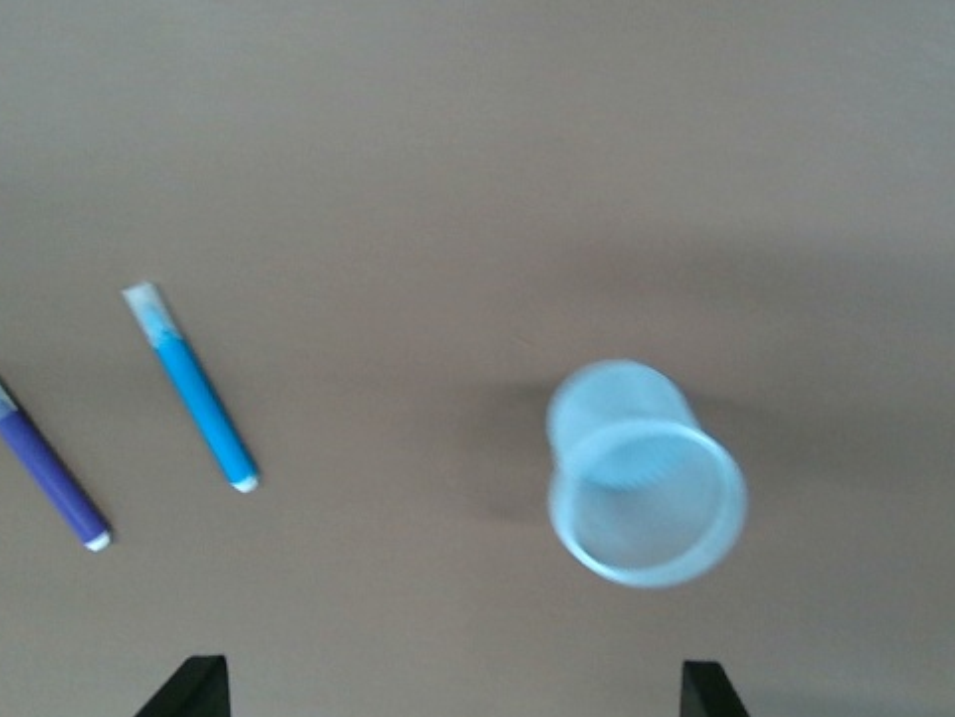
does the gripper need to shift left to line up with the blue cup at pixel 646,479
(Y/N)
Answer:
N
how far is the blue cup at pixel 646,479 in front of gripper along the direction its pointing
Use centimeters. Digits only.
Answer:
30
